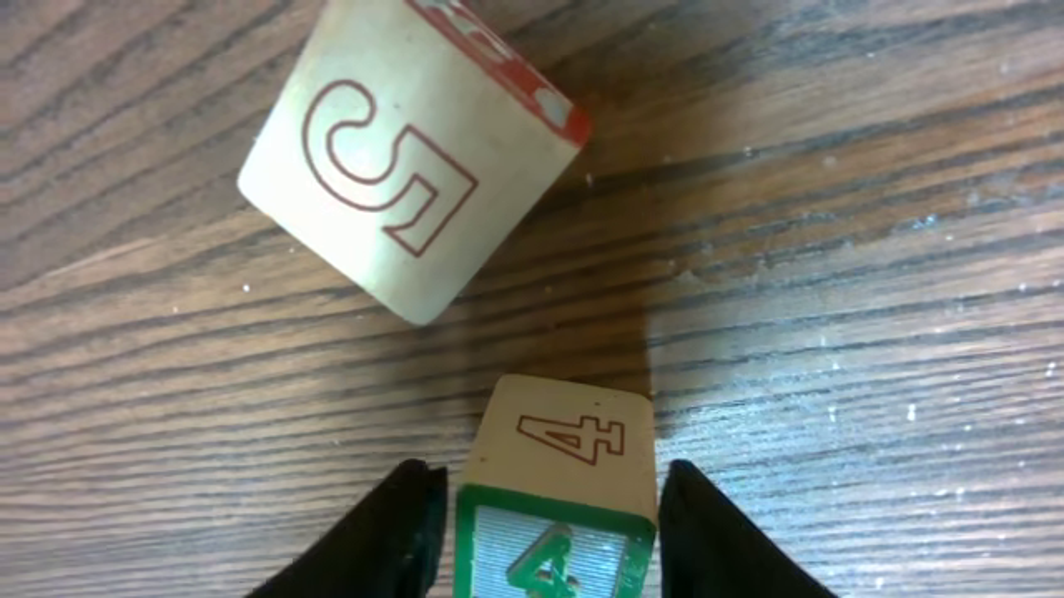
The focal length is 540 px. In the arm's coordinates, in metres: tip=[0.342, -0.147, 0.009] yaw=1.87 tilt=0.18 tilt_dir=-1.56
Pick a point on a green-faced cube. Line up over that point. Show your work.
Green-faced cube: at (559, 487)
Where the gripper would land: (528, 490)
Gap right in the picture ≈ 0.006 m
Gap up in the picture ≈ 0.011 m
Picture right, in the arm's axes = (cos(yaw), sin(yaw)) = (cos(1.87), sin(1.87)) = (-0.295, 0.956)
Picture up, in the arm's axes = (-sin(yaw), cos(yaw)) = (-0.956, -0.295)
Move = gap right · picture right + gap up · picture up = 0.006 · (-0.295, 0.956) + 0.011 · (-0.956, -0.295) = (-0.012, 0.002) m
New position = tip + move = (0.342, -0.147) + (-0.012, 0.002) = (0.330, -0.145) m
Distance to move = √((-0.012)² + 0.002²) = 0.012 m
Lined up already (within 0.02 m)? 0.012 < 0.02, so yes
